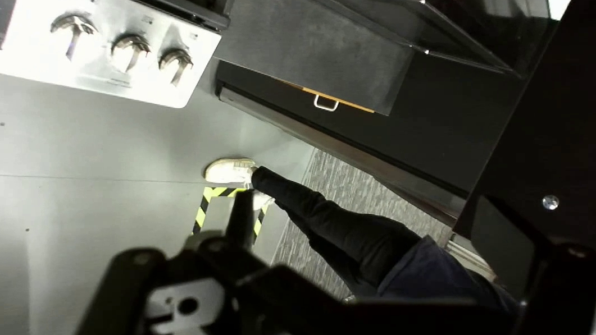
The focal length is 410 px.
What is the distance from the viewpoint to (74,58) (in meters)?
0.497

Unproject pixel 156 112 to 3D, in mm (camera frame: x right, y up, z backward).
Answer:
(-596, 232, -1725)

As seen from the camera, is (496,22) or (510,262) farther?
(496,22)

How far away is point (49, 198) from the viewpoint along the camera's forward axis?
1.568 m

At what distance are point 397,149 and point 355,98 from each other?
236 millimetres

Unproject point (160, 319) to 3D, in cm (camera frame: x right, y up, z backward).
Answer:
(-3.6, -3.9, -10.7)

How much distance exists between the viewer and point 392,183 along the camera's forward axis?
4.143ft

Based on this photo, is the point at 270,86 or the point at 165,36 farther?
the point at 270,86

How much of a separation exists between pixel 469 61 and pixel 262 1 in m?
0.548

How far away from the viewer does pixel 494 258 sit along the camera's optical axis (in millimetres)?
148

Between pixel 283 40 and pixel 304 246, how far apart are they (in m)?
2.282

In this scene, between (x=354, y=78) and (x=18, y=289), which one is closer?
(x=354, y=78)

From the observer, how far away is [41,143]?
4.782 feet

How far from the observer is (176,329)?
11.2cm

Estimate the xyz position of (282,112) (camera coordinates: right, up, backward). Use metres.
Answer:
(-0.060, 0.216, -1.613)

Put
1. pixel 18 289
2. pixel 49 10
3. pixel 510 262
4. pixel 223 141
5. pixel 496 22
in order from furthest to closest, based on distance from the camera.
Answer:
1. pixel 223 141
2. pixel 18 289
3. pixel 496 22
4. pixel 49 10
5. pixel 510 262

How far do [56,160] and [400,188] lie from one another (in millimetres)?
1244

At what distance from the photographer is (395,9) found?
0.658 meters

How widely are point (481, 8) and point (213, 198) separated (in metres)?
1.699

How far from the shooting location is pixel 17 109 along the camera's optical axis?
1.355 meters

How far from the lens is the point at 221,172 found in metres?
2.078

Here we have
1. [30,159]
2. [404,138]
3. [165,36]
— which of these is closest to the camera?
[165,36]
